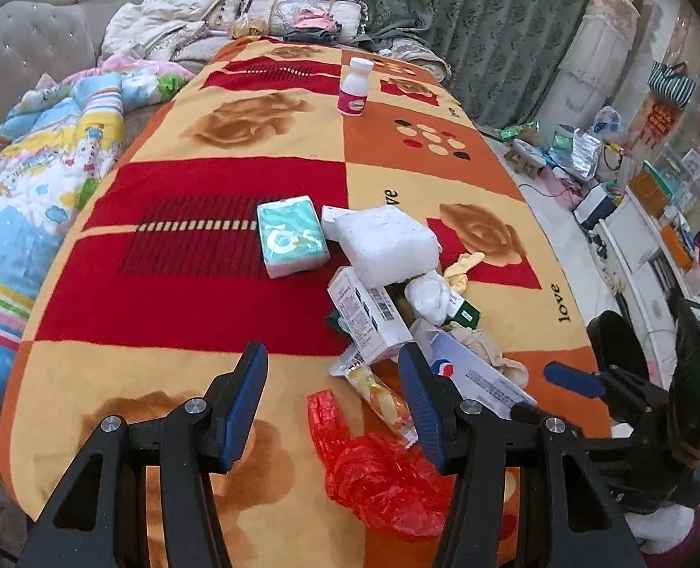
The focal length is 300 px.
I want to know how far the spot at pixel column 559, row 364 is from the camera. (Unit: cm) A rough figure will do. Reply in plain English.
In this image, the depth of the spot at pixel column 559, row 364 is roughly 20 centimeters.
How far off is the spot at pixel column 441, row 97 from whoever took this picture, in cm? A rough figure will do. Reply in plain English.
The scene depth at the spot at pixel column 441, row 97 is 66 centimeters.
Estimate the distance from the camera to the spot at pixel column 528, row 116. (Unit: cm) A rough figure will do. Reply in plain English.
The distance between the lens and the spot at pixel column 528, row 116 is 190 centimeters.
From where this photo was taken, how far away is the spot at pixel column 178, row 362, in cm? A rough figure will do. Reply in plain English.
From where the picture was taken, the spot at pixel column 178, row 362 is about 20 centimeters away.
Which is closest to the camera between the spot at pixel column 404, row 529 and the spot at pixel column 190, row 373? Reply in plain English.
Out of the spot at pixel column 404, row 529 and the spot at pixel column 190, row 373, closest to the camera is the spot at pixel column 404, row 529.
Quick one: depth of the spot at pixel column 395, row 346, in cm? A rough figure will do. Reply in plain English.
The camera sees the spot at pixel column 395, row 346 at a depth of 21 centimeters.
